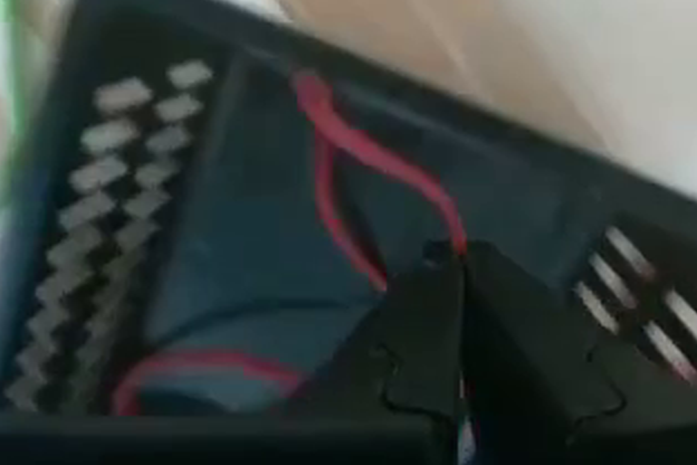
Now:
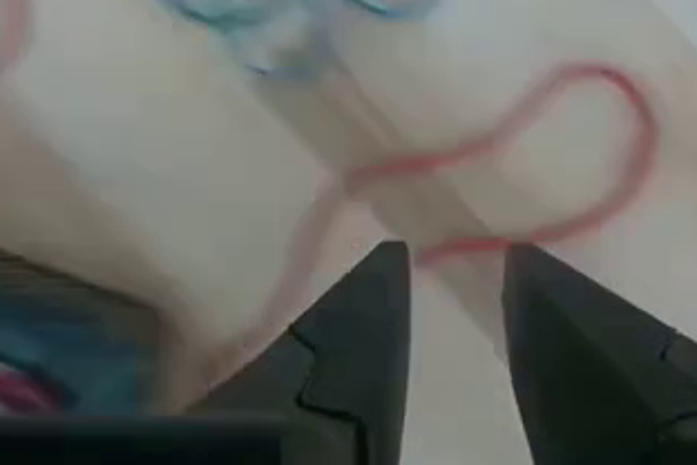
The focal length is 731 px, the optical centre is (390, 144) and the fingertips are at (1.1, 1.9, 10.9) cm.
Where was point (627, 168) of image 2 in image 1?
out of view
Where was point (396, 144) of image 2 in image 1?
out of view
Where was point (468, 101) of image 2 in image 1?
out of view
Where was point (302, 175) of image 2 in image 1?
out of view
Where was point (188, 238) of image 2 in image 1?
[652, 88]
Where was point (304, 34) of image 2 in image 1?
out of view
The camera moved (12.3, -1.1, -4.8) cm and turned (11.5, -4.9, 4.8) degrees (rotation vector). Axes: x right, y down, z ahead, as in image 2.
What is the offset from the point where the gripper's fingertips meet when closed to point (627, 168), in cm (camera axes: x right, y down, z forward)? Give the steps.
In image 1: out of view, so can't triangulate
Depth ≈ 18.3 cm
Right of the camera = (x − centre x) × depth ÷ focal length = (627 − 390) × 18.3 ÷ 731 = 5.9 cm
Down from the camera = (y − centre y) × depth ÷ focal length = (168 − 144) × 18.3 ÷ 731 = 0.6 cm
Offset = (right, down, depth) − fingertips = (5.9, 0.6, 18.3) − (1.1, 1.9, 10.9) = (4.8, -1.3, 7.4) cm
Between the fingers? no
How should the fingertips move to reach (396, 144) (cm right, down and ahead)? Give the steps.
In image 1: out of view, so can't triangulate
Depth ≈ 18.8 cm
Right of the camera = (x − centre x) × depth ÷ focal length = (396 − 390) × 18.8 ÷ 731 = 0.2 cm
Down from the camera = (y − centre y) × depth ÷ focal length = (144 − 144) × 18.8 ÷ 731 = 0.0 cm
Offset = (right, down, depth) − fingertips = (0.2, 0.0, 18.8) − (1.1, 1.9, 10.9) = (-0.9, -1.9, 7.9) cm
Between the fingers? no
